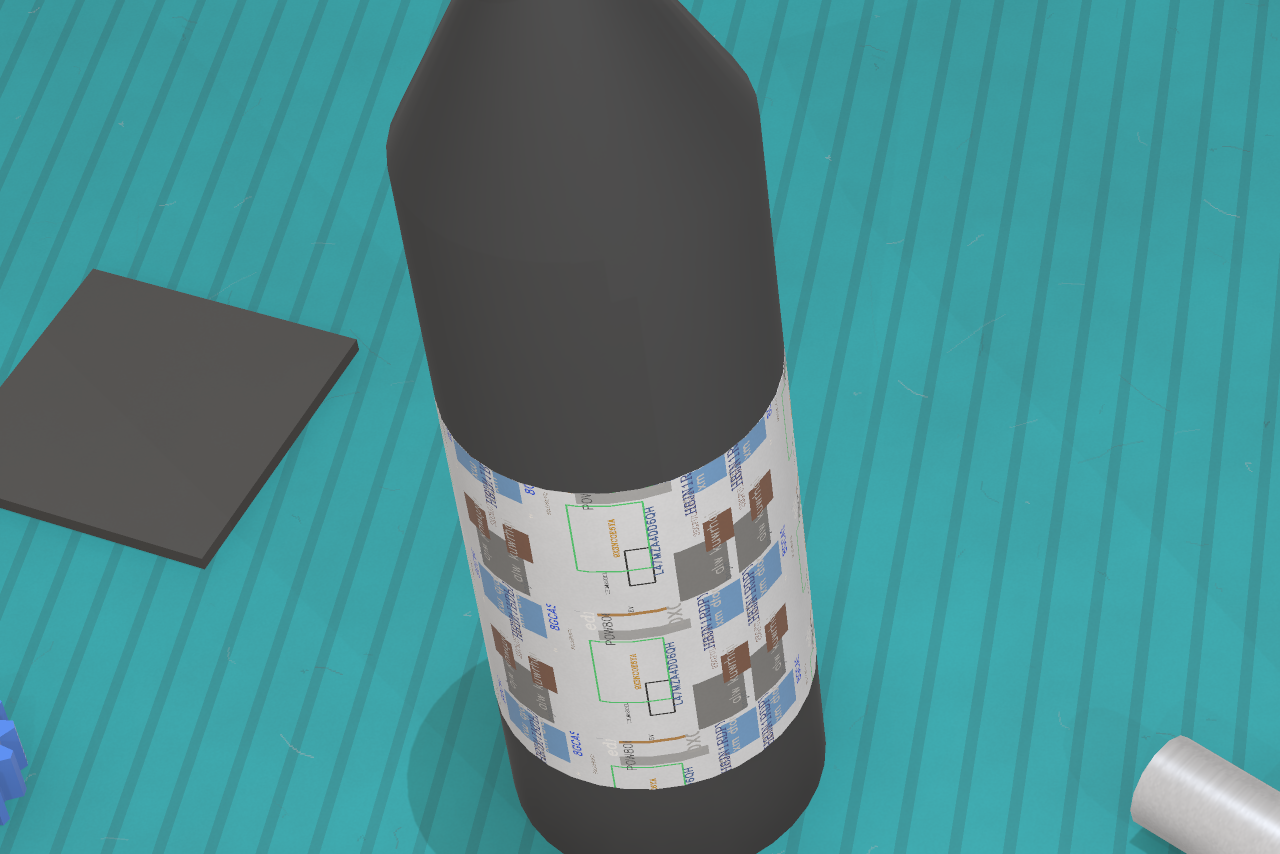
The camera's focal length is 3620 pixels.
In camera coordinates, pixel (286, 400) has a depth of 44.1 inches.
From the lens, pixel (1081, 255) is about 44.7 inches away.
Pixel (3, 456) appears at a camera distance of 43.9 inches.
